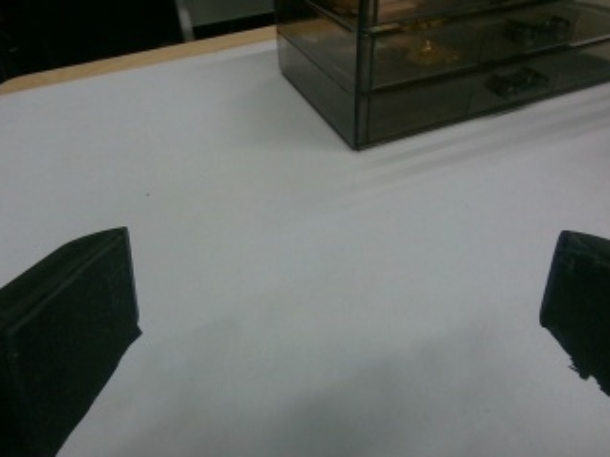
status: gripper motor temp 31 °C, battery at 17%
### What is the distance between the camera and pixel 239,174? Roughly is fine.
Around 24 cm.

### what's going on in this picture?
two dark gripper fingers are open over a mostly empty white tabletop, with a smoky see-through drawer unit near the back.

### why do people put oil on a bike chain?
it cuts down friction and wear and helps keep rust away.

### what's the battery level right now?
17%

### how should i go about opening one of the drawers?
pull gently on its knob

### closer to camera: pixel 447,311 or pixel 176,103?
Pixel 447,311.

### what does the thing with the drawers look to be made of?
tinted clear plastic, probably acrylic

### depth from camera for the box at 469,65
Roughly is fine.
Around 24 cm.

